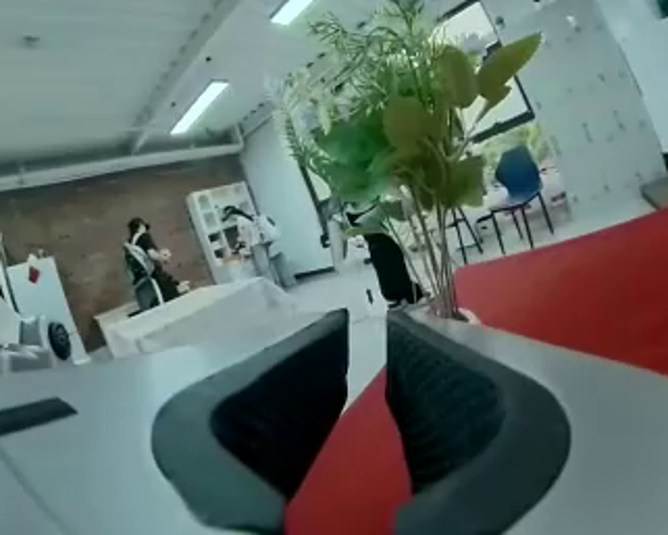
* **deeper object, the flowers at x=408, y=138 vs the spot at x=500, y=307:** the spot at x=500, y=307
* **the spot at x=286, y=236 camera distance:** 473 centimeters
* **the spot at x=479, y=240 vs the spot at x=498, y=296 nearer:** the spot at x=498, y=296
